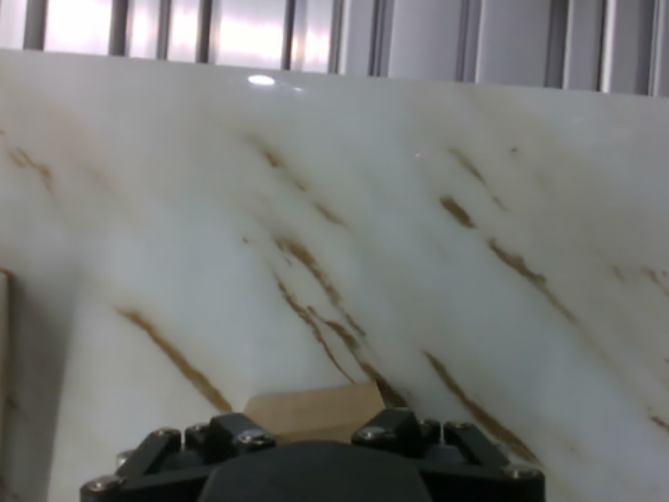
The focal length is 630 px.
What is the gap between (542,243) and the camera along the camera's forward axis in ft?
0.932

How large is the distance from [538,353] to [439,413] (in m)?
0.052

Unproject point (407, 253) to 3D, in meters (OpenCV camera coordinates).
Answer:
(0.033, 0.001, 0.284)

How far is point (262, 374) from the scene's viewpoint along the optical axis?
0.285 metres

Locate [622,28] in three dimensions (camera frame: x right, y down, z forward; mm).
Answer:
(130, -100, 287)

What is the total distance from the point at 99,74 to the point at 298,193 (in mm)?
105

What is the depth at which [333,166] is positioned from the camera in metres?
0.284

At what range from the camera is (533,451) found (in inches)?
11.21

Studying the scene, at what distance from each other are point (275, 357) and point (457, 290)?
0.088 m

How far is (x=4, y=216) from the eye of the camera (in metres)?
0.285

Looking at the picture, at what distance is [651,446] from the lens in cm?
28.5

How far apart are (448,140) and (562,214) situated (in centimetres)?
6.1

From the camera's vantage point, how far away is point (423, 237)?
11.19 inches

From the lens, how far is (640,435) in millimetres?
285

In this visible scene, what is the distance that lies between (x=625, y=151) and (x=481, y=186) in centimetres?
6.5

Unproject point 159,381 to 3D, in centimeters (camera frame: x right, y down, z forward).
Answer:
(-7.9, 5.9, 28.5)

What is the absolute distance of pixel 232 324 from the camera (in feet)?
0.933

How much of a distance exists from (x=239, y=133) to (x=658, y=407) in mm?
224
